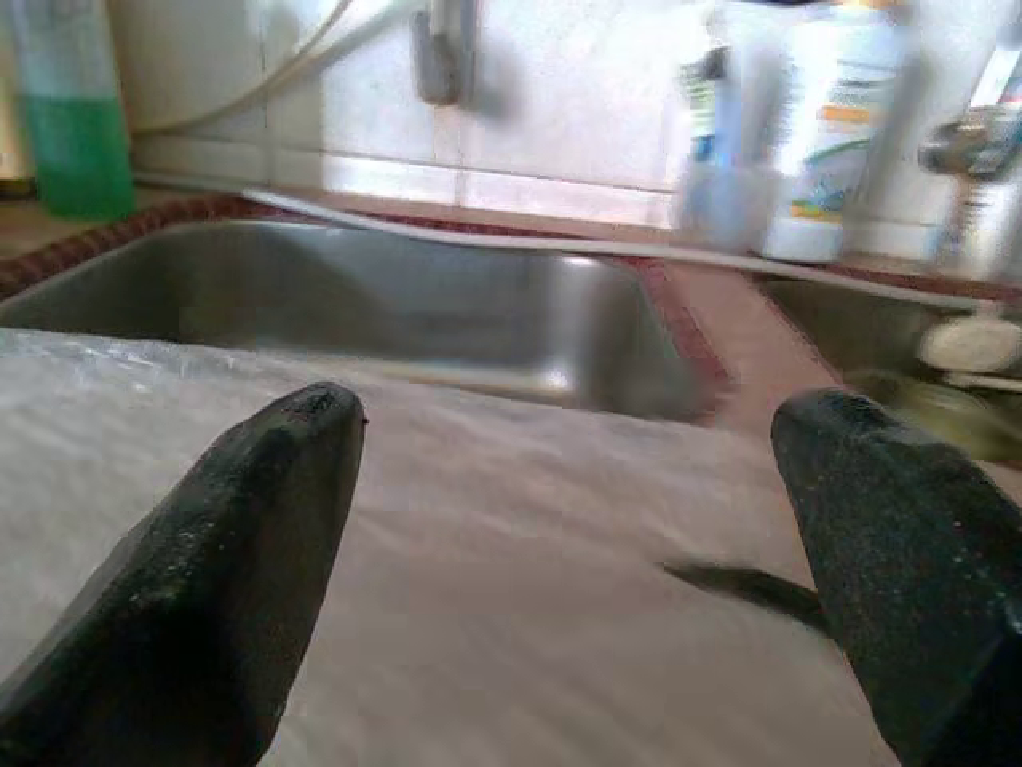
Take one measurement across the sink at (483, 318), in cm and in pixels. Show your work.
Actual size ≈ 41.5 cm
Edge pixels: (87, 262), (708, 350)
Apparent size = √((708 - 87)² + (350 - 262)²) = 627 px
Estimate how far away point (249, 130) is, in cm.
61.5
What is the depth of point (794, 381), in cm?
34.3
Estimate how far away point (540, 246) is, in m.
0.56
